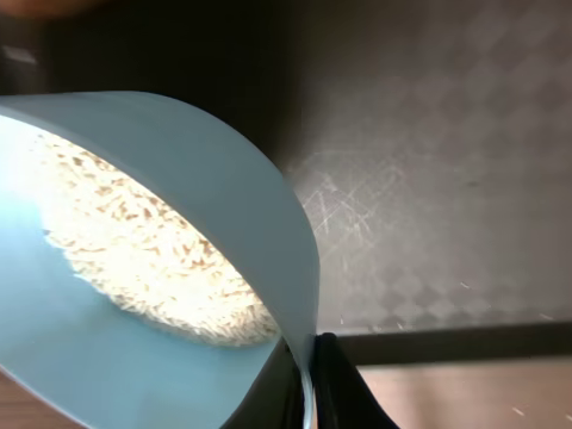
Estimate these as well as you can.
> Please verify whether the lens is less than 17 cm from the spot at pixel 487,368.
no
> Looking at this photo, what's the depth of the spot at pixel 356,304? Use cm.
The camera is 20.6 cm from the spot at pixel 356,304.
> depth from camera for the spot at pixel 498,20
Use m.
Roughly 0.136 m from the viewpoint.
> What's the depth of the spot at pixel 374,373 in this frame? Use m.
The camera is 0.234 m from the spot at pixel 374,373.
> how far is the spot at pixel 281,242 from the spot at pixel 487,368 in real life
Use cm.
19.6 cm or so.
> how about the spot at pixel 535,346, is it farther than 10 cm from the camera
yes
